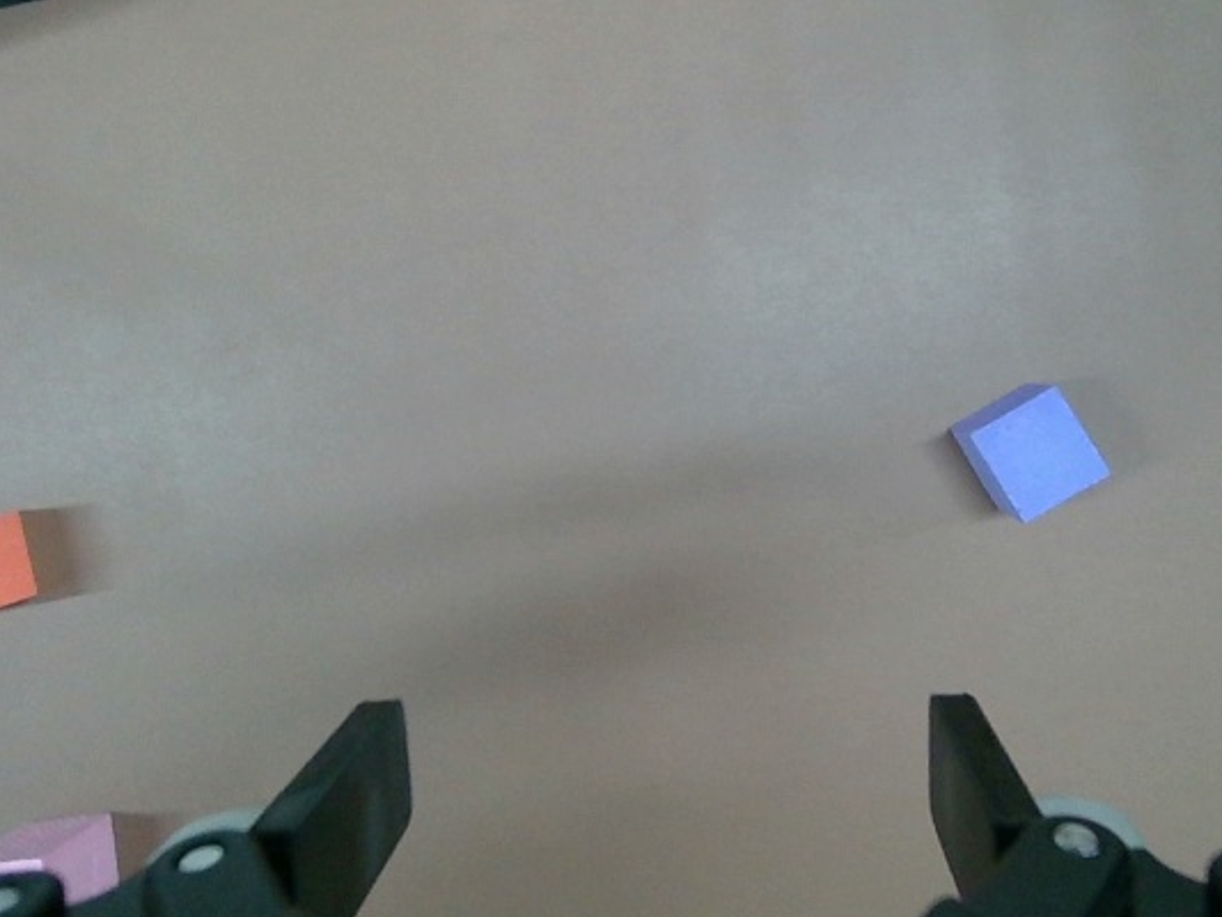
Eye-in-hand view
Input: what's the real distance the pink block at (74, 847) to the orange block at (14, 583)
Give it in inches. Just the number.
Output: 6.9
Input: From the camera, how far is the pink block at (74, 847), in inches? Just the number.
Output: 22.5
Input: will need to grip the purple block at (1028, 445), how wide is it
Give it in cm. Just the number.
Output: 6.4
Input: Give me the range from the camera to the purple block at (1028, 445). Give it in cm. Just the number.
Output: 51.5
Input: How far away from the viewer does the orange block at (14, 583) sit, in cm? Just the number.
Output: 57.7
